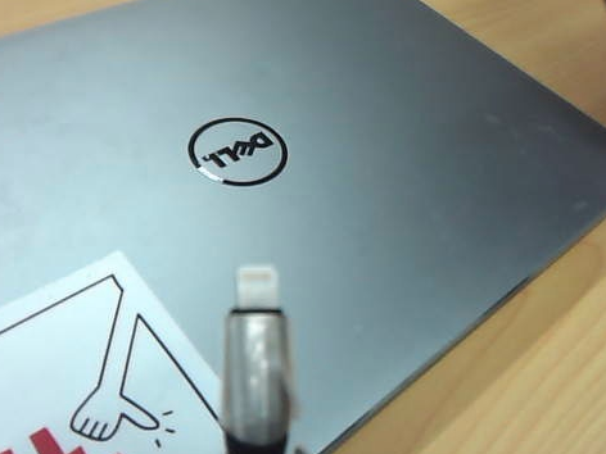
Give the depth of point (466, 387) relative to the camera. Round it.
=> about 8 inches
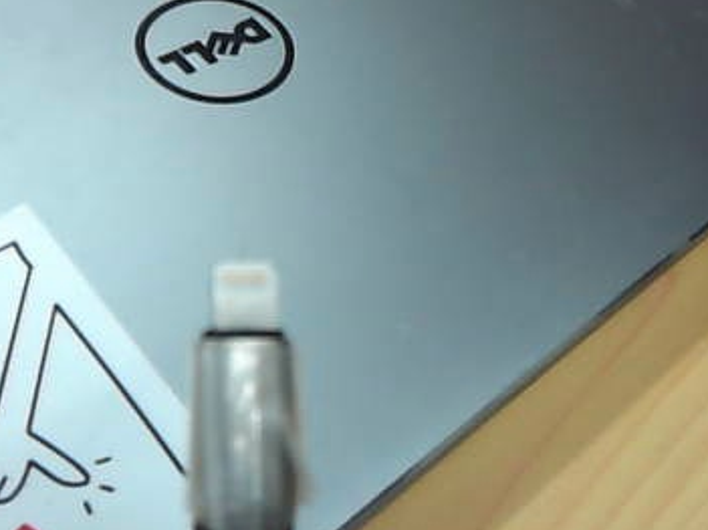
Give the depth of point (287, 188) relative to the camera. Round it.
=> about 8 inches
